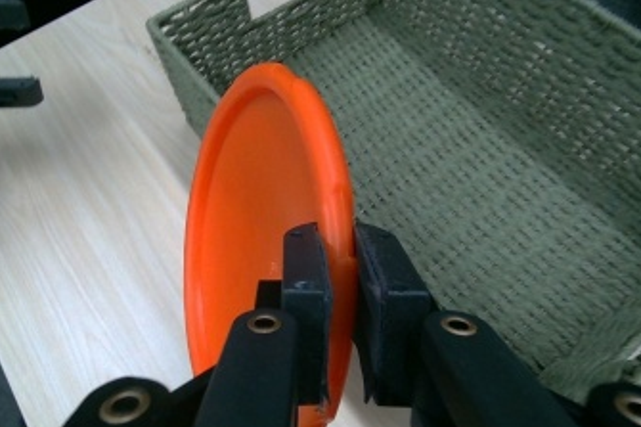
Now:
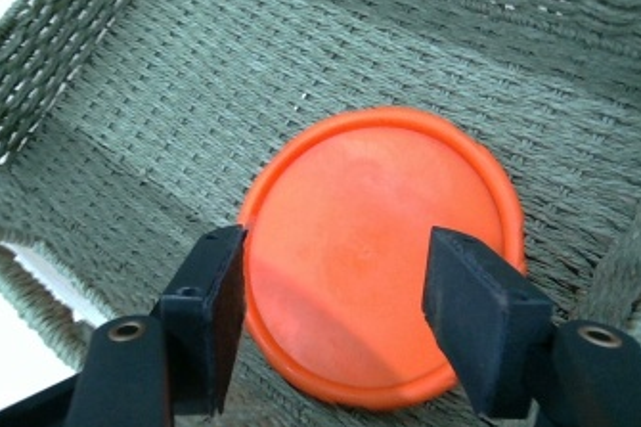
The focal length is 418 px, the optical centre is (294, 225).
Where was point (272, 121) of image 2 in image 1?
[411, 163]
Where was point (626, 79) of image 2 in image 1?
[637, 225]
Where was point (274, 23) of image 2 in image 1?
[427, 99]
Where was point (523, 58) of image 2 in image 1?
[582, 189]
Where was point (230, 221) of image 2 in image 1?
[363, 216]
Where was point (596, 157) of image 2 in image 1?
[609, 263]
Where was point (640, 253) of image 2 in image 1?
[630, 318]
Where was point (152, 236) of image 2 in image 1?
hidden
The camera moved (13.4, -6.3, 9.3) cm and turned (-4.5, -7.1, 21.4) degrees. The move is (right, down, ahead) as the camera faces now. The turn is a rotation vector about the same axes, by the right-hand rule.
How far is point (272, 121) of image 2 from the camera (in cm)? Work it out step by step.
Match in image 1: (411, 163)
Lens distortion: small
With the camera's turn undone = (411, 163) rotated by (4.5, 7.1, -21.4) degrees = (431, 76)
Shift in x = 431 - 272 = 159 px
Pixels from centre = 431 - 294 = 137 px
Depth = (focal length * move right - pixels from centre * move ahead) / shift = (418 * 13.4 - 137 * 9.3) / 159 = (5601.2 - 1274.1) / 159 = 4327.1 / 159 = 27.2 cm
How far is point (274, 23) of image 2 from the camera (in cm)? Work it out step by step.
Match in image 1: (427, 99)
Lens distortion: small
With the camera's turn undone = (427, 99) rotated by (4.5, 7.1, -21.4) degrees = (424, 3)
Shift in x = 424 - 274 = 150 px
Pixels from centre = 424 - 294 = 130 px
Depth = (focal length * move right - pixels from centre * move ahead) / shift = (418 * 13.4 - 130 * 9.3) / 150 = (5601.2 - 1209) / 150 = 4392.2 / 150 = 29.3 cm
